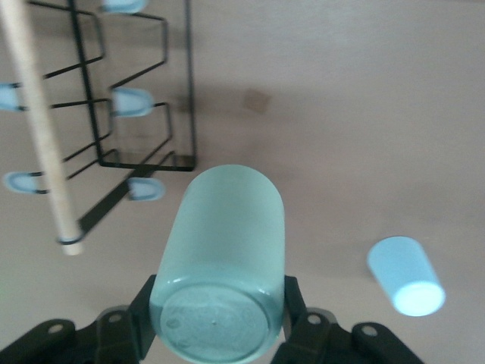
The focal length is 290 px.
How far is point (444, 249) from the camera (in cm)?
41.5
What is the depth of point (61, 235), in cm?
22.4
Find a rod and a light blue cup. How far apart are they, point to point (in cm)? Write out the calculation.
Rod: at (16, 20), depth ≈ 17.4 cm
Light blue cup: at (398, 262), depth ≈ 37.6 cm
Gap in the image plane ≈ 38.9 cm
Depth gap = 37.6 − 17.4 = 20.2 cm
Total distance = √(gap in the image plane² + depth gap²) = √(38.9² + 20.2²) = 43.8 cm
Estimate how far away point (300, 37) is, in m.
0.318
